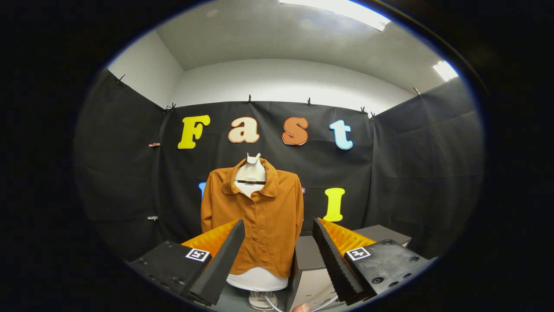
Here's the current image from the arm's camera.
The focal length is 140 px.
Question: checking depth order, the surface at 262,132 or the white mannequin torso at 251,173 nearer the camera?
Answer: the white mannequin torso at 251,173

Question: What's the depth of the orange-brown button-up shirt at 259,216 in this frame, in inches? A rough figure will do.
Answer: 21 in

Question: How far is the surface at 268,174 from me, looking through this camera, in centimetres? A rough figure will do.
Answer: 56 cm

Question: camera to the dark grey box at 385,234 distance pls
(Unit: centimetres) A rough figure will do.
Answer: 48 cm

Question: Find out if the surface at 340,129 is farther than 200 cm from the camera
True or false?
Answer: false

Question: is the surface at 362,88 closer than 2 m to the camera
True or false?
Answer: true

